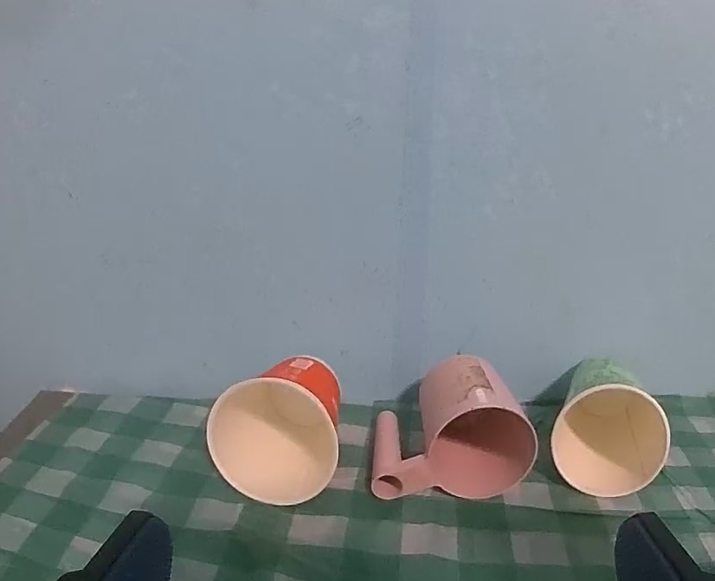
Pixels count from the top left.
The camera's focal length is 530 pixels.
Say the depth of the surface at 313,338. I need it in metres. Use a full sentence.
The camera is separated from the surface at 313,338 by 0.477 meters.
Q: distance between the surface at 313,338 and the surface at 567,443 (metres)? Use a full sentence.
The surface at 313,338 and the surface at 567,443 are 0.239 meters apart.
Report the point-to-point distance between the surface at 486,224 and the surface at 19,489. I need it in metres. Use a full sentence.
Going straight from the surface at 486,224 to the surface at 19,489 covers 0.440 meters.
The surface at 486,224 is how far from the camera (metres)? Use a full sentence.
The z-distance from the camera to the surface at 486,224 is 0.453 meters.
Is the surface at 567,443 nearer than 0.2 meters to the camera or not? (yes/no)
No.
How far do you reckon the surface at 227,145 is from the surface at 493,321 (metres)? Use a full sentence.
Taking depth into account, the surface at 227,145 and the surface at 493,321 are 0.283 meters apart.
